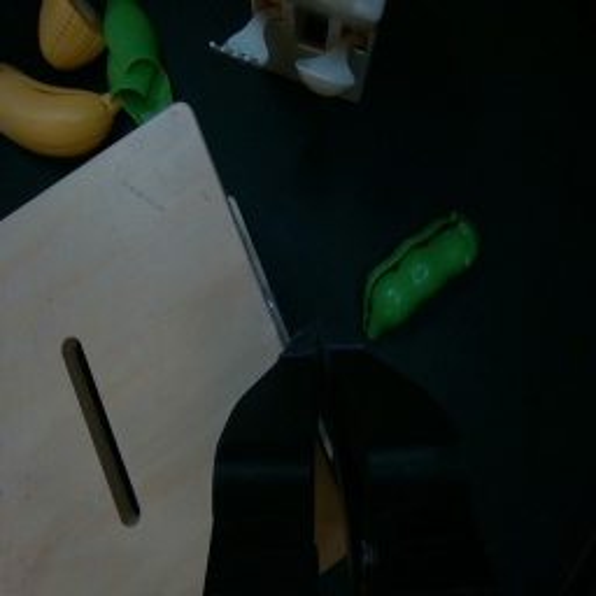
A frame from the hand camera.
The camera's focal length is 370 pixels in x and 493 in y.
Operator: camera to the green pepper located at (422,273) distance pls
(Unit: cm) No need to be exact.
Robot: 21 centimeters
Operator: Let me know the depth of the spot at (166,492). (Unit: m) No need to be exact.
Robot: 0.13 meters
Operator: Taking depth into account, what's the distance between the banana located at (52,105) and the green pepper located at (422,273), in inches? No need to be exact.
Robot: 9 inches
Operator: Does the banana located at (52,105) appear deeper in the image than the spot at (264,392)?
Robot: yes
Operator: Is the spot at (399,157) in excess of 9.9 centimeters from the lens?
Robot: yes
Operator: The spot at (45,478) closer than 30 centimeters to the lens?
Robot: yes
